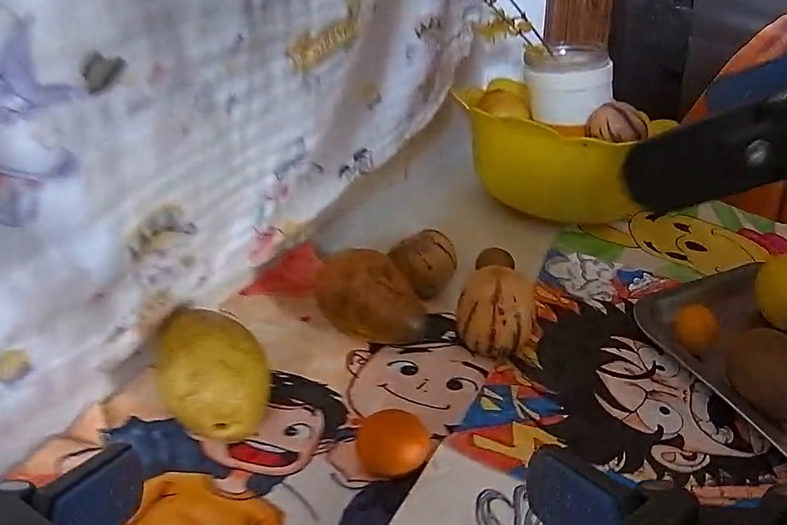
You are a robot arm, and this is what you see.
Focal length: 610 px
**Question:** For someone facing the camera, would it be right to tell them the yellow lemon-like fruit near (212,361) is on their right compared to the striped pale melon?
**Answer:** yes

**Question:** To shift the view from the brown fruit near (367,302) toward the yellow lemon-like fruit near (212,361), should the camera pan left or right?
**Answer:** left

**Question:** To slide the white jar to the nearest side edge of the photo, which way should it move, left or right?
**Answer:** right

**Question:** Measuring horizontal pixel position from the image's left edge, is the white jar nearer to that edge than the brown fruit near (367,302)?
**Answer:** no

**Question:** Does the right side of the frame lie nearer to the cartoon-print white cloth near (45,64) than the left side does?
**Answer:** no

